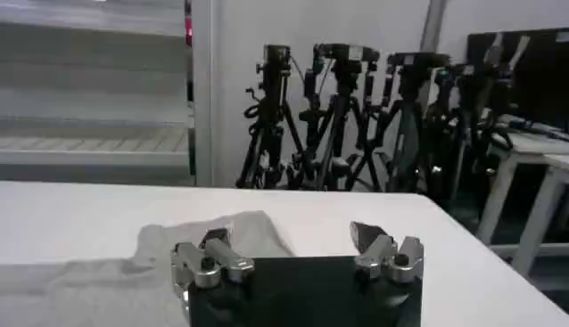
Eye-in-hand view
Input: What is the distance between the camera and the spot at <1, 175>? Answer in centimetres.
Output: 109.0 cm.
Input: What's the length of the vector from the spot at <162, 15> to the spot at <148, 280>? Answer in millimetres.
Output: 1124 mm.
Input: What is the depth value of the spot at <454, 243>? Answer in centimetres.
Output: 41.9 cm.
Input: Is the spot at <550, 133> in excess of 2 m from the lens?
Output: No.
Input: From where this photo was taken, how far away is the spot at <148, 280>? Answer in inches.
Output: 12.4 in.
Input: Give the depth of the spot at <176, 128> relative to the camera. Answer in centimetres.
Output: 115.9 cm.
